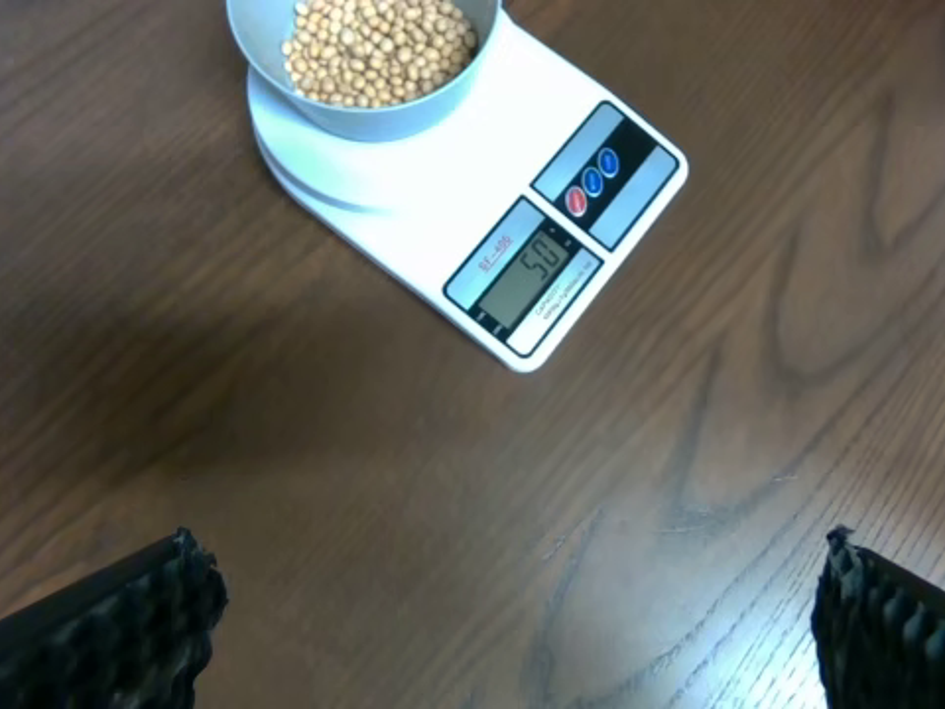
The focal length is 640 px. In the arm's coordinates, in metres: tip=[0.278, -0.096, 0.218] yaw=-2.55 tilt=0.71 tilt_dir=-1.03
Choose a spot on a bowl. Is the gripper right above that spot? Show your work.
Bowl: pixel (357, 128)
Where the gripper would land: (497, 538)
Error right in the image ≈ -0.069 m
Error up in the image ≈ 0.184 m
Image right, in the arm's axes = (cos(yaw), sin(yaw)) = (cos(-2.55), sin(-2.55)) = (-0.830, -0.558)
Image up, in the arm's axes = (-sin(yaw), cos(yaw)) = (0.558, -0.830)
Move = error right · image right + error up · image up = -0.069 · (-0.830, -0.558) + 0.184 · (0.558, -0.830) = (0.160, -0.114) m
Target = tip + move = (0.278, -0.096) + (0.160, -0.114) = (0.438, -0.210) m
Distance to move = √(0.160² + (-0.114)²) = 0.196 m
Lined up (within 0.02 m)? 0.196 ≥ 0.02, so no
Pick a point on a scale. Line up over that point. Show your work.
Scale: pixel (503, 207)
Where the gripper would land: (497, 538)
Error right in the image ≈ -0.001 m
Error up in the image ≈ 0.165 m
Image right, in the arm's axes = (cos(yaw), sin(yaw)) = (cos(-2.55), sin(-2.55)) = (-0.830, -0.558)
Image up, in the arm's axes = (-sin(yaw), cos(yaw)) = (0.558, -0.830)
Move = error right · image right + error up · image up = -0.001 · (-0.830, -0.558) + 0.165 · (0.558, -0.830) = (0.093, -0.136) m
Target = tip + move = (0.278, -0.096) + (0.093, -0.136) = (0.371, -0.232) m
Distance to move = √(0.093² + (-0.136)²) = 0.165 m
Lined up already (within 0.02 m)? 0.165 ≥ 0.02, so no
